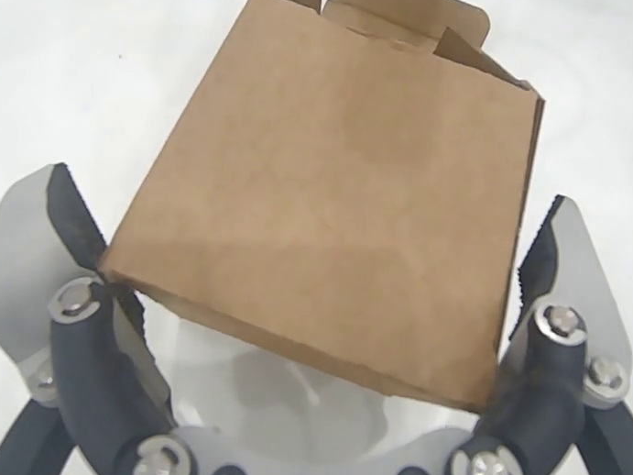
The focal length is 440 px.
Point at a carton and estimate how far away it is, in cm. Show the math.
Pixel: (331, 203)
Opposite edges: (186, 108), (517, 233)
Span in the image = √((517 − 186)² + (233 − 108)²) = 354 px
True span ≈ 8.3 cm
Distance from the camera = focal length × true span ÷ span in the image = 440 × 8.3 ÷ 354 = 10.3 cm
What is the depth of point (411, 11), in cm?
20.4
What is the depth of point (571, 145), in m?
0.21
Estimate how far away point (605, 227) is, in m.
0.19
